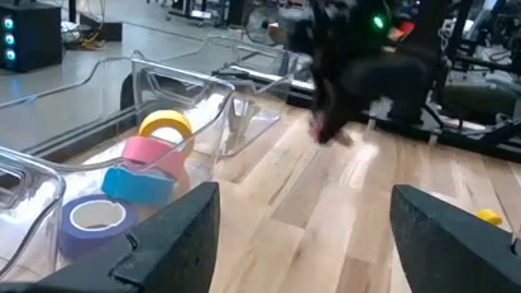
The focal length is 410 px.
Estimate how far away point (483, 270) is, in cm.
6.8
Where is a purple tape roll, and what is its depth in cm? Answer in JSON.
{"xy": [98, 217], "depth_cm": 33.3}
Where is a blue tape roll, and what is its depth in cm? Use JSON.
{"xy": [143, 187], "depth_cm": 36.5}
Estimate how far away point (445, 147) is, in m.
0.71
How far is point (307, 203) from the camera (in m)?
0.46
